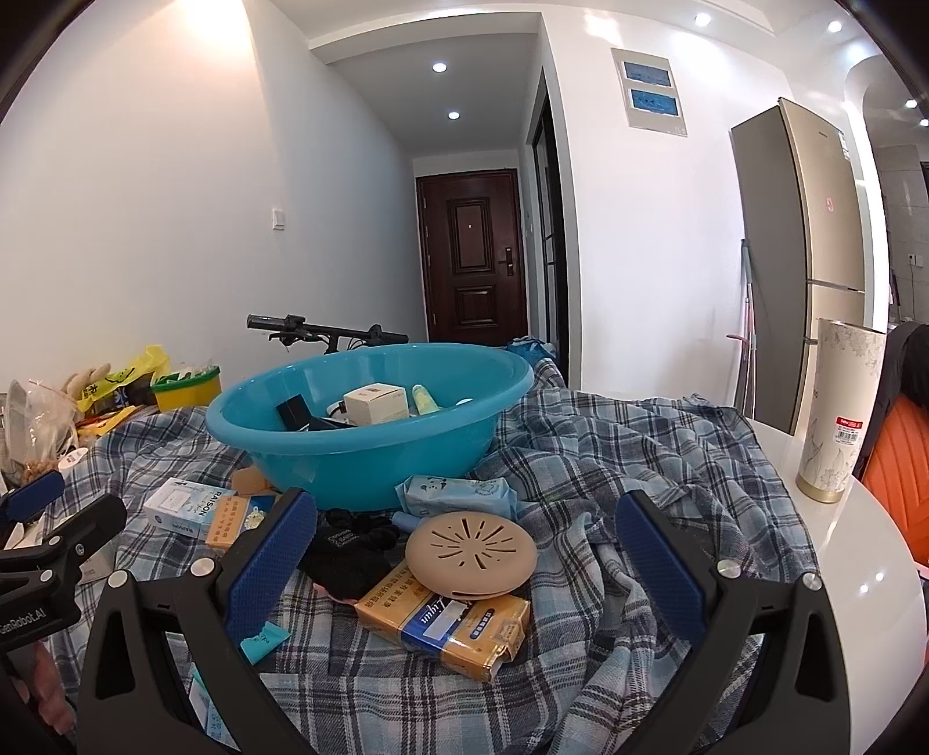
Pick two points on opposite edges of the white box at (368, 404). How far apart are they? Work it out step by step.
True size ≈ 7.9 cm
Opposite edges: (346, 409), (406, 397)
Size in pixels = sqrt((406 - 346)^2 + (409 - 397)^2) = 61 px
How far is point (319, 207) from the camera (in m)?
1.610
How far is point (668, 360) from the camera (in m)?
1.529
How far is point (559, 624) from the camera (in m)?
0.158
